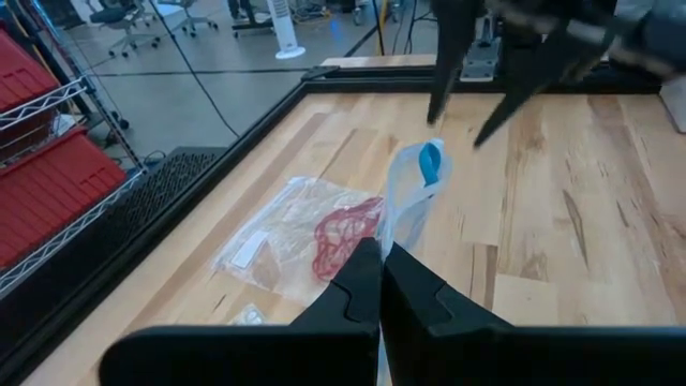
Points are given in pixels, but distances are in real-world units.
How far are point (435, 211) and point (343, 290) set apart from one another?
12.18 inches

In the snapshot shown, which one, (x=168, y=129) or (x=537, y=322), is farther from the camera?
(x=168, y=129)

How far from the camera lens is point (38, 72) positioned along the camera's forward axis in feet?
3.058

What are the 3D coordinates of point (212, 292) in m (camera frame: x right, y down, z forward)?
(-0.128, 0.092, 0.334)

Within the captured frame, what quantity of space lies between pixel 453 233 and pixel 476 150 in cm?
14.7

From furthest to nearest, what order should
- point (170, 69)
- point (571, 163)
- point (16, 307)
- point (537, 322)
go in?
point (170, 69) > point (16, 307) > point (571, 163) > point (537, 322)

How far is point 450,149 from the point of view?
447 millimetres

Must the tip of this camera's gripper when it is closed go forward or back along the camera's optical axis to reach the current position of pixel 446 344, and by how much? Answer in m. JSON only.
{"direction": "back", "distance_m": 0.058}

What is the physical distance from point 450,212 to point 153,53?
16.761 feet

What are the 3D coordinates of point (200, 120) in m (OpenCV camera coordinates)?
(-1.105, -0.579, 2.640)

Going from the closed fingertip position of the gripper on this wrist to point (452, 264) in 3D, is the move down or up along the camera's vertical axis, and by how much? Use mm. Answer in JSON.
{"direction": "down", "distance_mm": 42}

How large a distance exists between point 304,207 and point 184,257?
5.58 inches

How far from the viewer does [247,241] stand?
374mm

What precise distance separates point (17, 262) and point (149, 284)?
920 mm

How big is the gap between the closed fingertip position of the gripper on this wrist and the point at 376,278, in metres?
0.033

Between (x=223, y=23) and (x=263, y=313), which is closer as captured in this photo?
(x=263, y=313)

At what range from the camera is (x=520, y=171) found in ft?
1.290

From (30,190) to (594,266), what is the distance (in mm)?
1333

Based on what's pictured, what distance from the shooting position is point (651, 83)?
460 mm

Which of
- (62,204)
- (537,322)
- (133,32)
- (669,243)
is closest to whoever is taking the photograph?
(537,322)

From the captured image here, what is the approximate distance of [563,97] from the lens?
0.501 metres

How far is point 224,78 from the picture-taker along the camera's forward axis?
10.866 feet

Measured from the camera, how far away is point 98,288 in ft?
1.146

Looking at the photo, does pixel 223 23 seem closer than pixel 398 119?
No

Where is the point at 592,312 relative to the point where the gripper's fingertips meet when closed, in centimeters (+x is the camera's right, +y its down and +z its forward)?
(17.4, 6.7, 14.7)

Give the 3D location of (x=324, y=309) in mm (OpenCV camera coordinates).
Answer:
(-4, 20, 62)

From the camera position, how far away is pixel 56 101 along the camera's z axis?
3.142 feet
